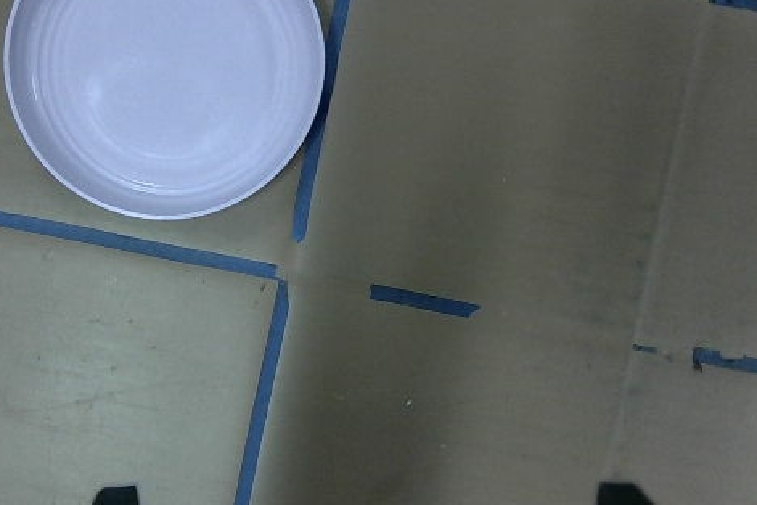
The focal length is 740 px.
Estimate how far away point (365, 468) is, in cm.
50.6
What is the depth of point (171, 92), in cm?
48.9
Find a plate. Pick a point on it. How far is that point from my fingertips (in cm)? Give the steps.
Where the fingertips would meet: pixel (371, 492), depth ≈ 16.0 cm
Plate: pixel (166, 44), depth ≈ 48.8 cm
Forward = object depth − fingertip depth = 48.8 − 16.0 = 32.8 cm
Right of the fingertips ≈ -11.1 cm
Down from the fingertips ≈ -17.4 cm
Distance = √(forward² + right² + down²) = √(32.8² + (-11.1)² + (-17.4)²) = 38.8 cm
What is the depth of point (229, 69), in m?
0.49
